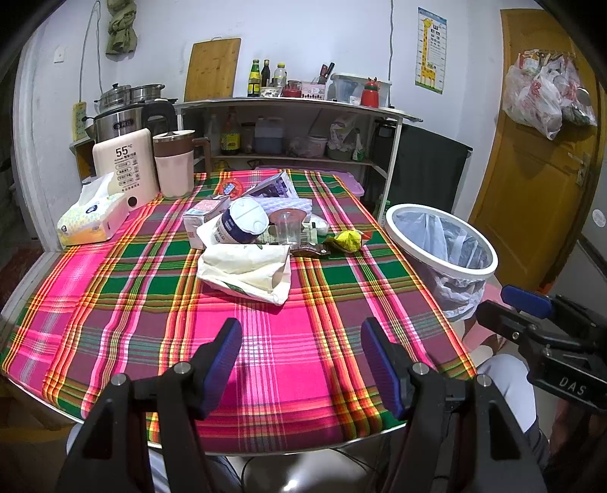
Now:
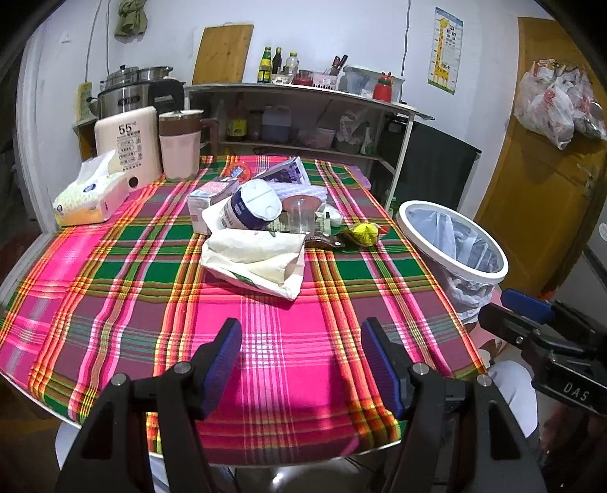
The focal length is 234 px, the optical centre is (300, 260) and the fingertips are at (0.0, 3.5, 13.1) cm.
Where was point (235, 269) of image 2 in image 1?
[228, 279]
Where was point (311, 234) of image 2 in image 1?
[298, 244]
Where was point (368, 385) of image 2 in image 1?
[351, 379]
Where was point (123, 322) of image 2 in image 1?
[130, 331]
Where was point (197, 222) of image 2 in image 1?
[193, 238]
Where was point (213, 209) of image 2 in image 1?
[207, 226]
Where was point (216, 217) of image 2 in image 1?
[209, 233]
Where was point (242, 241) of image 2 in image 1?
[234, 254]
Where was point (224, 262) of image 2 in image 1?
[218, 274]
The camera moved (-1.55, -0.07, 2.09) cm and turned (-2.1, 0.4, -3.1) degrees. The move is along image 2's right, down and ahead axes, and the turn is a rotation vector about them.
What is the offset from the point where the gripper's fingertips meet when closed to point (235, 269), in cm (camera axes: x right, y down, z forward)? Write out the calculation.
Same point in image 1: (228, 279)
Lens distortion: small
Corrected for the turn = (228, 279) rotated by (2.1, -0.4, 3.1) degrees = (226, 266)
Disparity in x = 226 - 235 = -9 px, too small to triangulate
Depth ≈ 19.6 cm
Right of the camera ≈ -5.6 cm
Down from the camera ≈ 0.7 cm
Offset = (right, down, depth) - fingertips = (-5.6, 0.7, 19.6) - (0.0, 3.5, 13.1) = (-5.6, -2.8, 6.5) cm
Between the fingers? no
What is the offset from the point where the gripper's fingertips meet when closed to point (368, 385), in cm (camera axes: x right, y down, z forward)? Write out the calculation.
Same point in image 1: (351, 379)
Lens distortion: too large to triangulate
Depth ≈ 15.2 cm
Right of the camera ≈ 5.1 cm
Down from the camera ≈ 9.3 cm
Offset = (right, down, depth) - fingertips = (5.1, 9.3, 15.2) - (0.0, 3.5, 13.1) = (5.1, 5.8, 2.1) cm
Between the fingers? no
